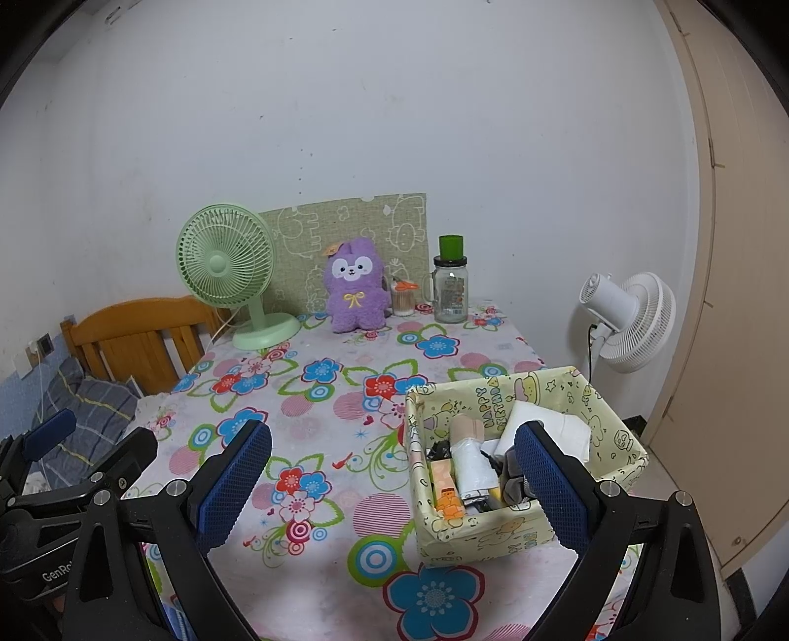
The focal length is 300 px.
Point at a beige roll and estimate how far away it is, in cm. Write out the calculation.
Location: (466, 427)
Endpoints: (449, 430), (483, 426)
Size in pixels = sqrt((483 - 449)^2 + (430 - 426)^2) = 34 px
True size ≈ 3.3 cm
Distance from the camera = focal length * true size / size in pixels = 300 * 3.3 / 34 = 29.1 cm
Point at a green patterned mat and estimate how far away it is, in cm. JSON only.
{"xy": [345, 222], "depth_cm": 69.5}
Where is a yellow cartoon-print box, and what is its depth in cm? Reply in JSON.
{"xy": [498, 538], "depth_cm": 17.7}
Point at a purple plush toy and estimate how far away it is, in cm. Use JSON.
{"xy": [355, 289], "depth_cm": 64.2}
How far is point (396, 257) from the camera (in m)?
0.737
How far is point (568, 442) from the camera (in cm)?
23.3
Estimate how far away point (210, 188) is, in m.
0.623
